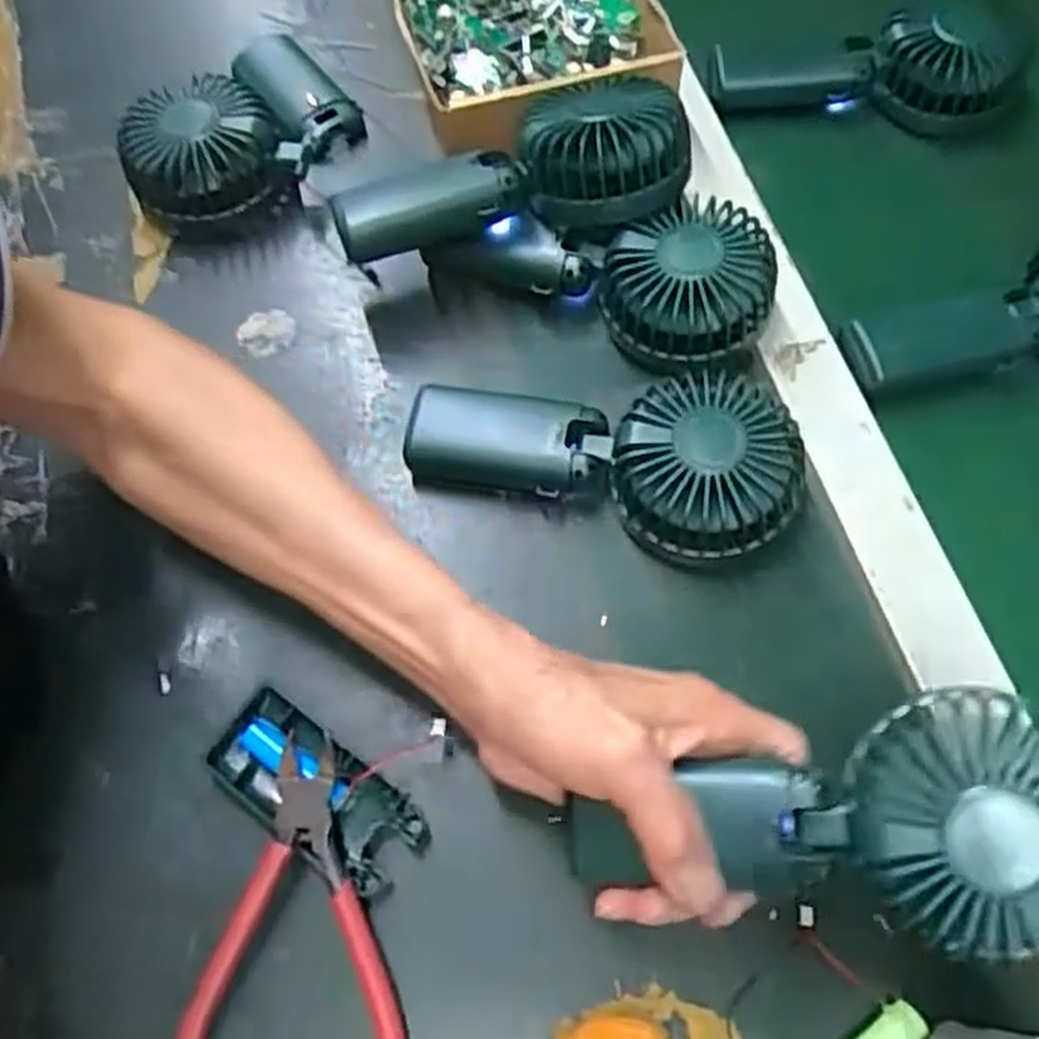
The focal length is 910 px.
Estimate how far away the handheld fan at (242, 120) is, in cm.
52.4
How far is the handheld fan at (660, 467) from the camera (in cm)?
42.9
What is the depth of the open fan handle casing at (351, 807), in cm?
38.3
